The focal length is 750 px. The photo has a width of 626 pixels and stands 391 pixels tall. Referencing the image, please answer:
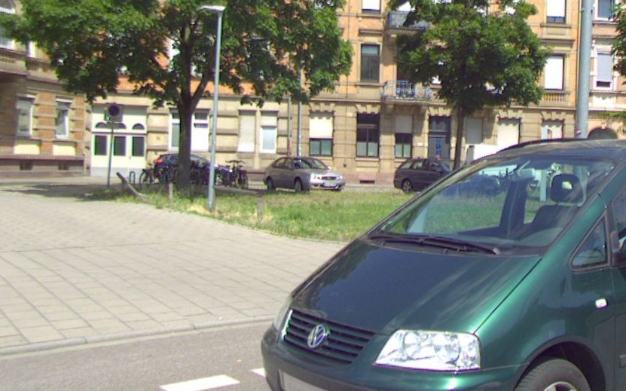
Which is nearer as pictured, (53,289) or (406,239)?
(406,239)

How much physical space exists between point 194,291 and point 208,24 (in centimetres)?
1307

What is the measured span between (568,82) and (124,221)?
102 feet

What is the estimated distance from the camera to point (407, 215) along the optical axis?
195 inches

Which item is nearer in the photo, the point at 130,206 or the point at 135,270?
the point at 135,270

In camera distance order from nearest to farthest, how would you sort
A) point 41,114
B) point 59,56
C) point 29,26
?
1. point 29,26
2. point 59,56
3. point 41,114

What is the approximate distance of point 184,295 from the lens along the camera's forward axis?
8.38 metres

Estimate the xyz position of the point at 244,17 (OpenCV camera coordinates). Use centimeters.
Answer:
(-190, -487, 2133)

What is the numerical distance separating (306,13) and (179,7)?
4.02m

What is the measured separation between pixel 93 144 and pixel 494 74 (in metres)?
23.7

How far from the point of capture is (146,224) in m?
15.0

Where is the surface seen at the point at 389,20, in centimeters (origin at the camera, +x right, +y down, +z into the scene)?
(407, -881, 3876)

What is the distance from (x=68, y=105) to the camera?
3825 cm

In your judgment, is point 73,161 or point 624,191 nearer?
point 624,191

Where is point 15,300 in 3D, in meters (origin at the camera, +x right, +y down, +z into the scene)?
(-2.98, 1.02, 7.88)

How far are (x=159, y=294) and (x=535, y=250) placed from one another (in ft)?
18.0

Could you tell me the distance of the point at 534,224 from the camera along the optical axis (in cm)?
563

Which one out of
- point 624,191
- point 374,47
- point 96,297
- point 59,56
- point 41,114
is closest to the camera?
point 624,191

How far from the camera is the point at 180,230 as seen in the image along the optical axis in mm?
13997

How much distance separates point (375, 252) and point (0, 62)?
104ft

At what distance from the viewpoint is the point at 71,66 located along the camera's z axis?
24.2 m

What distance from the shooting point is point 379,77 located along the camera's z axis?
130 ft

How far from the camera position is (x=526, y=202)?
5624 millimetres
